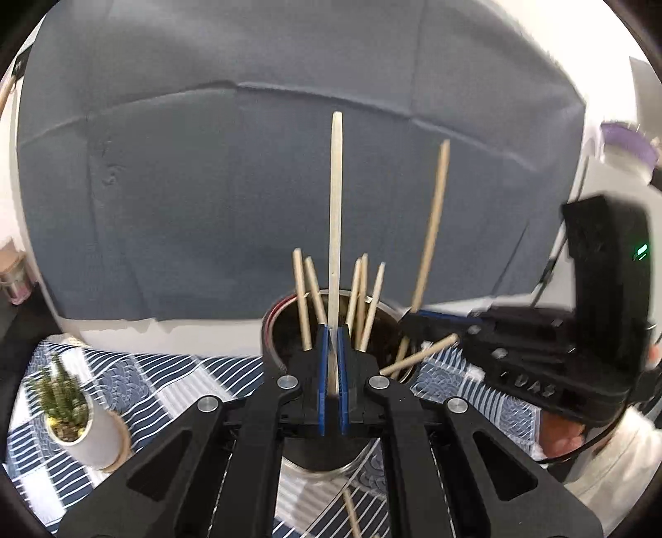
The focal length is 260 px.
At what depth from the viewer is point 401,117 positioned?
26.2 centimetres

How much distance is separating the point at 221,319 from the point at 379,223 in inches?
10.49

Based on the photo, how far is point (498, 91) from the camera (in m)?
0.262

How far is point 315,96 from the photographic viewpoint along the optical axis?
0.228 metres

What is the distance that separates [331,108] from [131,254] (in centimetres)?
30.4

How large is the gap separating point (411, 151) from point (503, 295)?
1.545ft

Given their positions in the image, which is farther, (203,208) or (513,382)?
(203,208)

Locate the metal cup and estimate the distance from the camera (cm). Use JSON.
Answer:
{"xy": [272, 331], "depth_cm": 15.6}

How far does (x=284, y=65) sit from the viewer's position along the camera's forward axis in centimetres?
20.0

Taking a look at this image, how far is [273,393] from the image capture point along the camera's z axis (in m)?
0.072

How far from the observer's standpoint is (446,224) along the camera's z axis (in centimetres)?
36.7

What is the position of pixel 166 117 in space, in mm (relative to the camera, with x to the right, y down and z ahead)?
(-174, -161, 192)

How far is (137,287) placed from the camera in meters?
0.283

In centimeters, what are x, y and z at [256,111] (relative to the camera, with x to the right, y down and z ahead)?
(-7.6, -16.5, 22.1)

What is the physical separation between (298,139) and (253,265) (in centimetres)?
16.5

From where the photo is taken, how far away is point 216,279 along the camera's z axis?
0.313 m

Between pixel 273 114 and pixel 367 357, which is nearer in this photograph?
pixel 367 357

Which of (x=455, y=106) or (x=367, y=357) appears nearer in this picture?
(x=367, y=357)

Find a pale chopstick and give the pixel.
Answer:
[336, 206]
